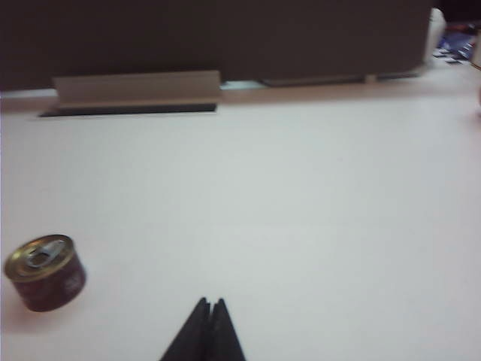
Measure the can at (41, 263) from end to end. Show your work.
Actual size ≈ 6.4 cm
Endpoints: (30, 241), (62, 305)
Size in the image = √((62 - 30)² + (305 - 241)²) = 72 px
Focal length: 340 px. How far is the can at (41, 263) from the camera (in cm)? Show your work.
Depth = focal length · actual size / size in the image = 340 · 6.4 / 72 = 30.2 cm
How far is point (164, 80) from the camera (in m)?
0.731
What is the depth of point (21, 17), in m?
0.717
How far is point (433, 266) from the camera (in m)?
0.295
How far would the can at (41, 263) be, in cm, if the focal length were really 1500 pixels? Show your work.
Depth = focal length · actual size / size in the image = 1500 · 6.4 / 72 = 133.3 cm
